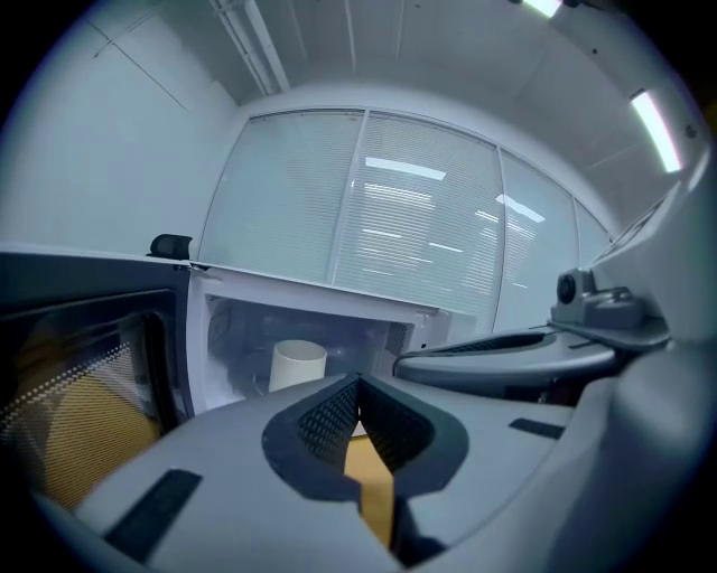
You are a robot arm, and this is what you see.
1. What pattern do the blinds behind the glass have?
Thin horizontal lines
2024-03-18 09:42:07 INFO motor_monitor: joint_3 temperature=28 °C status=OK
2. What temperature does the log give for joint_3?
The log gives a temperature of 28 °C for joint_3.
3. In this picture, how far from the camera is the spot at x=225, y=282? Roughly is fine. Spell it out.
Sixteen centimetres.
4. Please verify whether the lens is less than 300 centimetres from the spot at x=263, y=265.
Yes.
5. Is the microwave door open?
Yes, the microwave door is open.
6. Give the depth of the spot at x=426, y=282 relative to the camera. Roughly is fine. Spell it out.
One hundred centimetres.
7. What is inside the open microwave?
A white cup
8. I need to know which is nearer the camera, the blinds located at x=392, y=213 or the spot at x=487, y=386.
The spot at x=487, y=386.
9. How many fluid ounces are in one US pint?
There are 16 US fluid ounces in one US pint.
